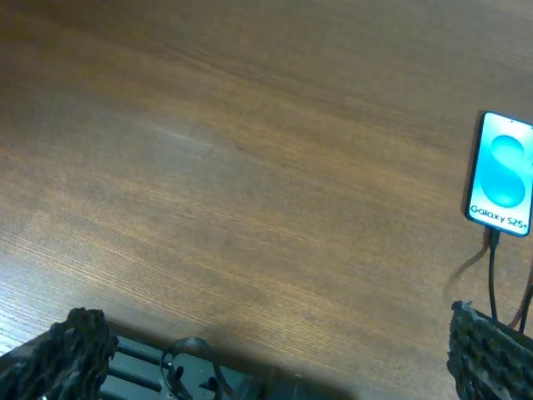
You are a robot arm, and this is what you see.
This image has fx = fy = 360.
The gap from the gripper tips to the phone seen at [500, 199] is around 43 cm.
